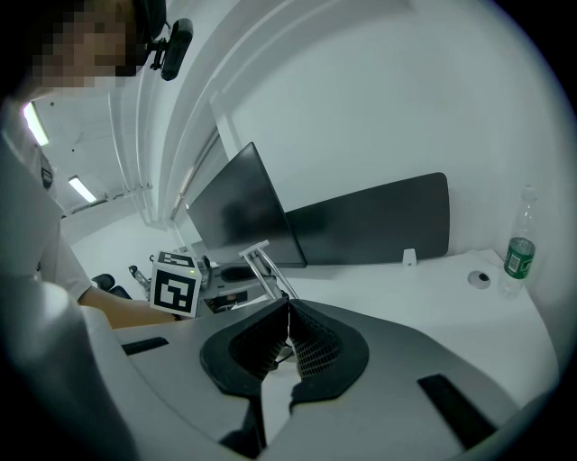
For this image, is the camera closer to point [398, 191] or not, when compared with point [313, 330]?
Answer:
no
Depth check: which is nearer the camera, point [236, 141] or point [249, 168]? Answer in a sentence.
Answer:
In the depth comparison of point [236, 141] and point [249, 168], the closer one is point [249, 168].
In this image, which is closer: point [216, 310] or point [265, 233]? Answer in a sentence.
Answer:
For point [216, 310] versus point [265, 233], closer to the camera is point [216, 310].
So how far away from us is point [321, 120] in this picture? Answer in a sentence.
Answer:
The depth at point [321, 120] is 0.360 metres.
